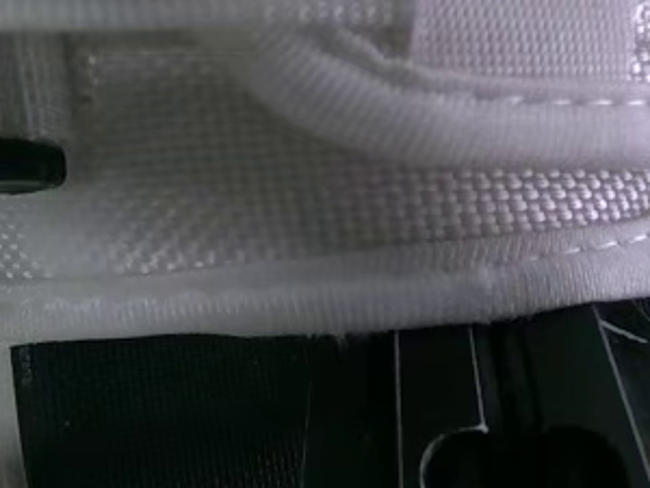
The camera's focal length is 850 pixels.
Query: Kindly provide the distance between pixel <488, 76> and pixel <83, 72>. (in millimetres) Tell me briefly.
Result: Estimated: 33 mm.
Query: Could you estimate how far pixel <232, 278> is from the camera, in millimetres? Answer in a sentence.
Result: I'd estimate 73 mm.
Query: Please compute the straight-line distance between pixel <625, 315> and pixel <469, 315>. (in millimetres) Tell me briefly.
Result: ~14 mm
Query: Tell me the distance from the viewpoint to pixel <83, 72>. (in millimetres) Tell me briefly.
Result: About 69 mm from the camera.
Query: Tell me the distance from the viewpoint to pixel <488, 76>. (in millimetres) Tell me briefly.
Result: Looks like 62 mm.
